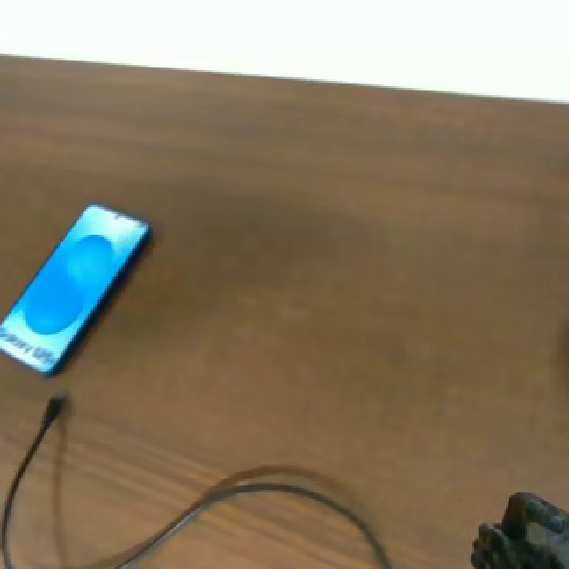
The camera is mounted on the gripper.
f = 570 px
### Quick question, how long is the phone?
around 15.6 cm

